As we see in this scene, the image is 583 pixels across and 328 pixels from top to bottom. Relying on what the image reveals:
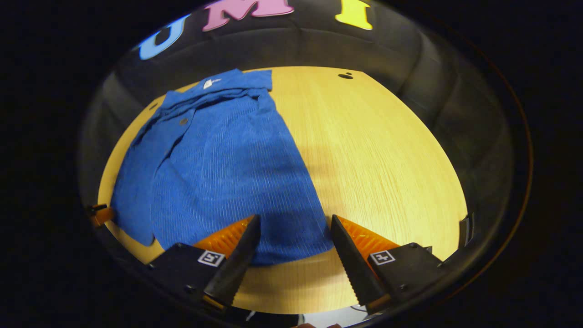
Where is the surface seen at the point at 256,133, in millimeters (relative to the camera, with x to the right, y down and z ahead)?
(-53, -57, 206)

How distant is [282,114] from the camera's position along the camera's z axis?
246mm

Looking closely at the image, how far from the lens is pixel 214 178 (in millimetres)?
162

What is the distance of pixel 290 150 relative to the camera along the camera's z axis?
0.610 feet

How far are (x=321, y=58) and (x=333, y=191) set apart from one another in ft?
2.01

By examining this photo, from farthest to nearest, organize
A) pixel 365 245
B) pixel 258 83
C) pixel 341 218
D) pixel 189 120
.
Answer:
pixel 258 83, pixel 189 120, pixel 341 218, pixel 365 245

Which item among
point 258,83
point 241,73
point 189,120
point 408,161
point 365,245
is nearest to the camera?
point 365,245

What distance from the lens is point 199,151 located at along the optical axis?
186 mm

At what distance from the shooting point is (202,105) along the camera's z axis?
0.26 metres

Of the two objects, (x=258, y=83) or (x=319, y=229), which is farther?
(x=258, y=83)

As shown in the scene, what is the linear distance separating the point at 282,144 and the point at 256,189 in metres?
0.08

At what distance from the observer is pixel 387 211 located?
0.466 ft

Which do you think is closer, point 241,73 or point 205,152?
point 205,152

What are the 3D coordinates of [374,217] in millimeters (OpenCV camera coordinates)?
(94, 65, 140)

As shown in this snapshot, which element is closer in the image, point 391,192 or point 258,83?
point 391,192

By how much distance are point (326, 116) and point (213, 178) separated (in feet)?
0.70

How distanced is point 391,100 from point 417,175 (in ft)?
0.92

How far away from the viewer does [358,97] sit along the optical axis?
0.967 feet

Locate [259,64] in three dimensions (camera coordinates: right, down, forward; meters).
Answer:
(-0.136, -0.486, 0.456)

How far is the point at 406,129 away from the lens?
23.0 centimetres

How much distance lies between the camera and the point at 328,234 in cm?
13.1

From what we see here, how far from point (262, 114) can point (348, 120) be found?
0.500 feet

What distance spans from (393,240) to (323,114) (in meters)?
0.25
